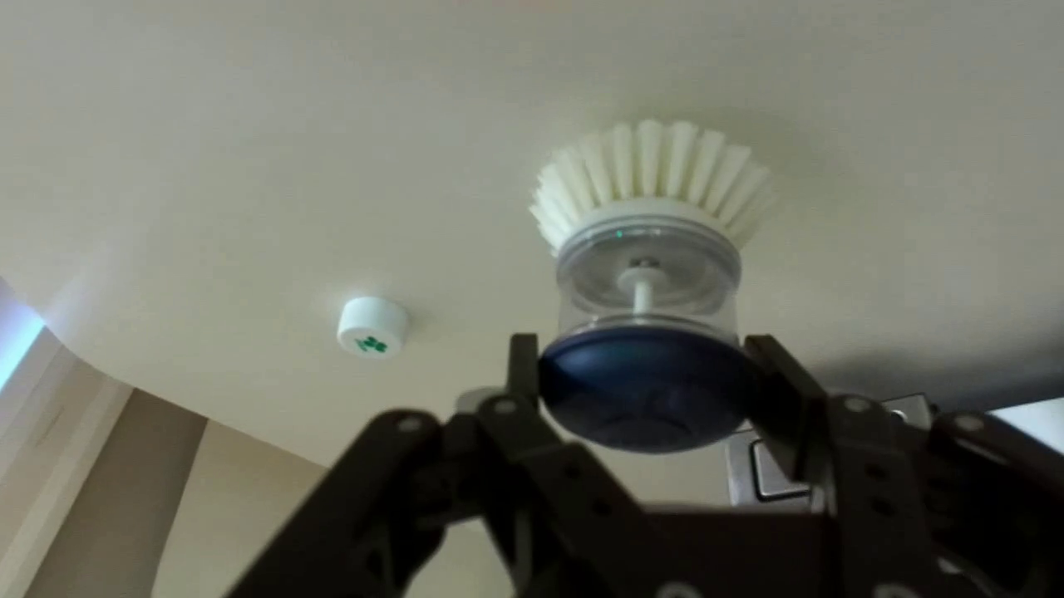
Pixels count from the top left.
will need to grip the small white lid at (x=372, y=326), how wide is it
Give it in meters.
0.031 meters
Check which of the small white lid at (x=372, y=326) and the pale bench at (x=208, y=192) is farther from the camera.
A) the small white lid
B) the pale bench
A
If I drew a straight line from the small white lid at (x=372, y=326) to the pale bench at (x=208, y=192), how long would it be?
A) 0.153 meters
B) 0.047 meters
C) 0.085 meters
C
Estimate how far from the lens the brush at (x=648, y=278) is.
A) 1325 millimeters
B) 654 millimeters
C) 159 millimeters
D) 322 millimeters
C
